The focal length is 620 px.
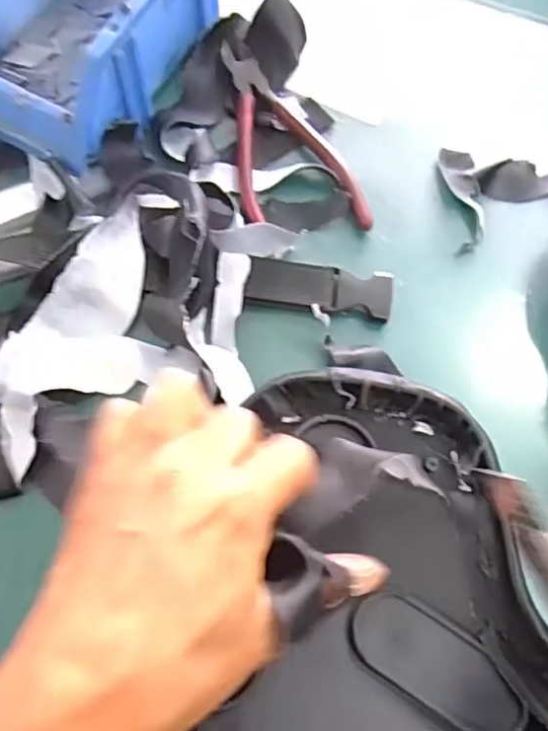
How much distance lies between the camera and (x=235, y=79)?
0.399 meters

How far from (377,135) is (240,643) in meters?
0.329

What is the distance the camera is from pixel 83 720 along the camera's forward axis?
0.541 ft

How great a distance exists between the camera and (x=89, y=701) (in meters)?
0.165

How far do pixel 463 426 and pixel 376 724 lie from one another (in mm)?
121

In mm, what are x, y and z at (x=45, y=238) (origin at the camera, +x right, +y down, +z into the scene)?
(-126, -71, 348)

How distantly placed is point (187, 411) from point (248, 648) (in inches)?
3.31

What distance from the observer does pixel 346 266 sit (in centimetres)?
37.1

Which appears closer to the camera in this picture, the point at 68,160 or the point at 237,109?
the point at 68,160

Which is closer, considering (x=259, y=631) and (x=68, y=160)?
(x=259, y=631)

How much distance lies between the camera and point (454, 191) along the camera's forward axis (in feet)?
1.270

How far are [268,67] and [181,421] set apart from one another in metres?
0.283

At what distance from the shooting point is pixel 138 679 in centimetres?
16.8

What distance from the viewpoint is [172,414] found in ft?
0.747

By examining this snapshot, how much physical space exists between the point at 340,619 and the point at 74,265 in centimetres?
21.8

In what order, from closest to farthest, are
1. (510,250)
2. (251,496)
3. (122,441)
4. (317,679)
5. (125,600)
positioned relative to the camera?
(125,600) < (251,496) < (122,441) < (317,679) < (510,250)

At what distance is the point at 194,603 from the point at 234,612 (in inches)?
0.58

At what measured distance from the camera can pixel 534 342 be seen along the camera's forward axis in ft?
1.158

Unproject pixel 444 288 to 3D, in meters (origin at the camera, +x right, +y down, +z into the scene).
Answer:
(0.102, -0.046, 0.368)

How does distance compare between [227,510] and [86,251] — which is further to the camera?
[86,251]

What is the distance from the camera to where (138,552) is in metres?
0.185

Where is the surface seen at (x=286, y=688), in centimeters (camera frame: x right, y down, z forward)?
(0.5, 12.5, 24.3)

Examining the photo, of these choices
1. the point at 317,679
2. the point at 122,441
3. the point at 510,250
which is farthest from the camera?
the point at 510,250
